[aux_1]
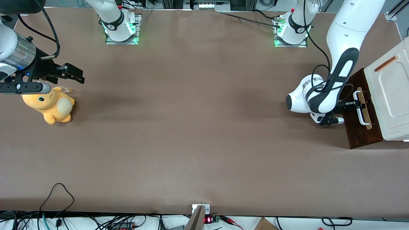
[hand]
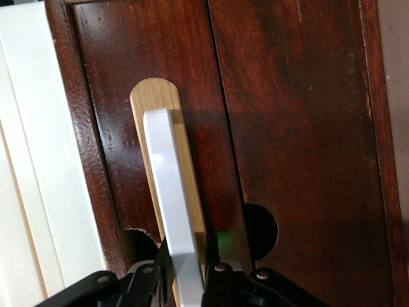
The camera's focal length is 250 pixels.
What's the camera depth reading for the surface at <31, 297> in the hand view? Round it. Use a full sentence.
Looking through the camera, the surface at <31, 297> in the hand view is about 16cm away.
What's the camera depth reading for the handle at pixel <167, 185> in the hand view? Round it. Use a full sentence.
The camera is separated from the handle at pixel <167, 185> in the hand view by 13cm.
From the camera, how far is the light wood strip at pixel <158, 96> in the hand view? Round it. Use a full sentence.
The image puts the light wood strip at pixel <158, 96> in the hand view at a depth of 15cm.
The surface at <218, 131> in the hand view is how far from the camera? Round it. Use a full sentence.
The range from the camera to the surface at <218, 131> in the hand view is 16cm.
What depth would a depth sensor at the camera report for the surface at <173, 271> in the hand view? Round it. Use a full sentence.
The surface at <173, 271> in the hand view has a depth from the camera of 14cm.
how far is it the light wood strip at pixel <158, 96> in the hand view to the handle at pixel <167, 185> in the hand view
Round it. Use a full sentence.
As the crow flies, the light wood strip at pixel <158, 96> in the hand view to the handle at pixel <167, 185> in the hand view is 6cm.
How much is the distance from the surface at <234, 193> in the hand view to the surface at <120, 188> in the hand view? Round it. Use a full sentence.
The surface at <234, 193> in the hand view and the surface at <120, 188> in the hand view are 7cm apart.
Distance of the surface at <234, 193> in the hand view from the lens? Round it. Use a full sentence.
The surface at <234, 193> in the hand view appears at a camera distance of 16cm.
